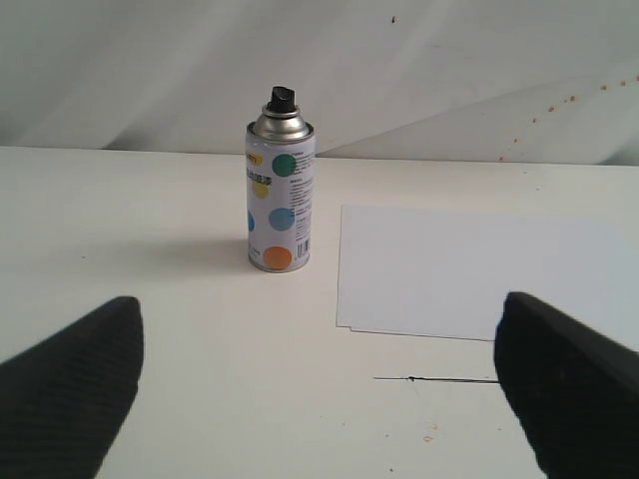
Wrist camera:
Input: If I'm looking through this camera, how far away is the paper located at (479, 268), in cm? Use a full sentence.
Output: The paper located at (479, 268) is at a depth of 47.9 centimeters.
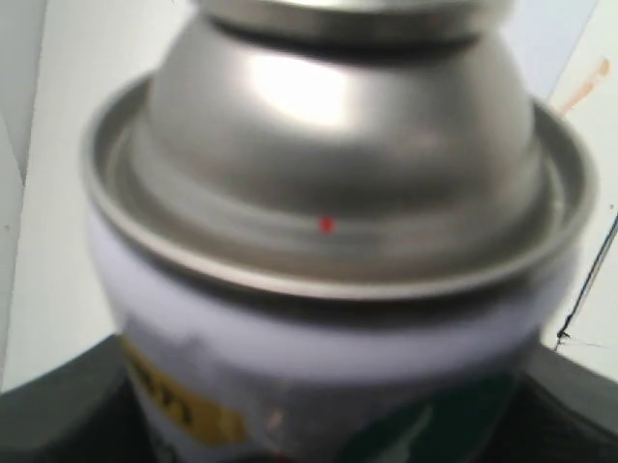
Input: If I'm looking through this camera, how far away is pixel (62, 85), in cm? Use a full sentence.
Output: Pixel (62, 85) is at a depth of 36.5 centimeters.
